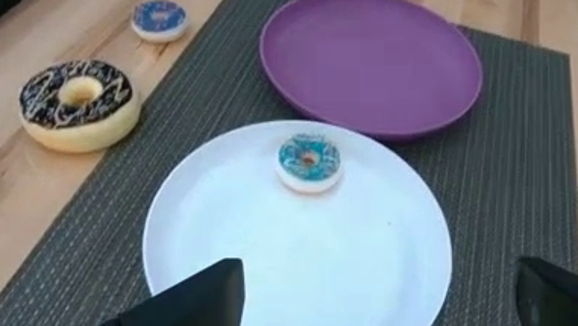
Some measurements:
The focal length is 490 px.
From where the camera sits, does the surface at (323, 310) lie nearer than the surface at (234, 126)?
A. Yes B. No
A
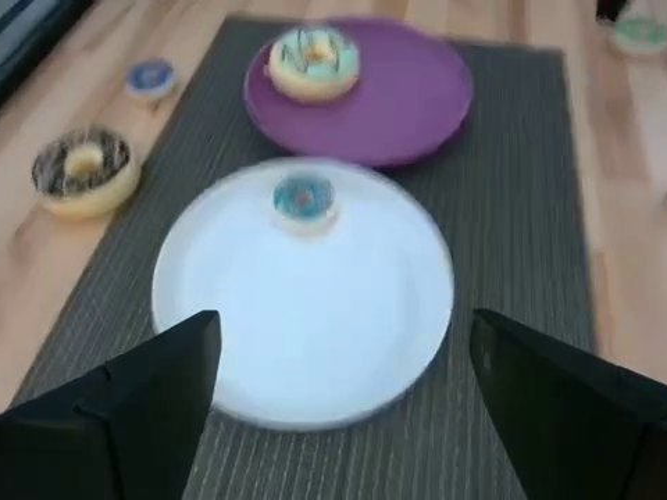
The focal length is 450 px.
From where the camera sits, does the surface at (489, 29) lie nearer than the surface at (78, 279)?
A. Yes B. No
B
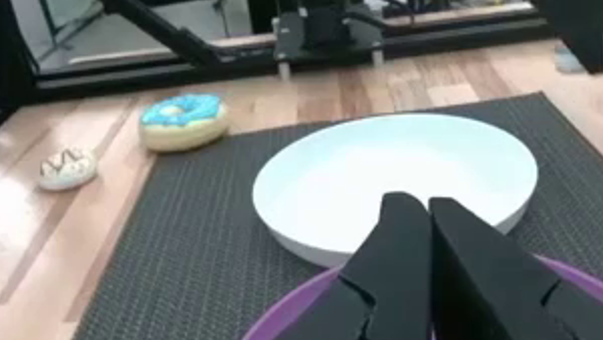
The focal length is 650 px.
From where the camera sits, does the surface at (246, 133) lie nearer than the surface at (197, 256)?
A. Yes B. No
B
